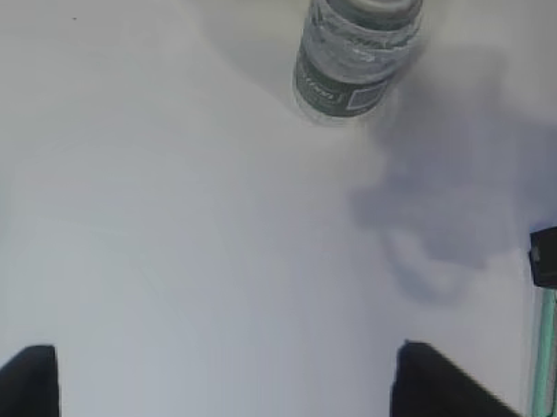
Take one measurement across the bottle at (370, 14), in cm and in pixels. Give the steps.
Actual size ≈ 5.5 cm
Endpoints: (312, 1), (419, 25)
Apparent size = √((419 − 312)² + (25 − 1)²) = 110 px
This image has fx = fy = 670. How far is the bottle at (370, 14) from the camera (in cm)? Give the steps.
Distance from the camera = focal length × actual size / apparent size = 670 × 5.5 / 110 = 33.5 cm
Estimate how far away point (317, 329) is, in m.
0.43
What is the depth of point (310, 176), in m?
0.45
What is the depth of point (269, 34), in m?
0.47
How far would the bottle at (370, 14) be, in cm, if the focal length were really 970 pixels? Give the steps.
Distance from the camera = focal length × actual size / apparent size = 970 × 5.5 / 110 = 48.5 cm
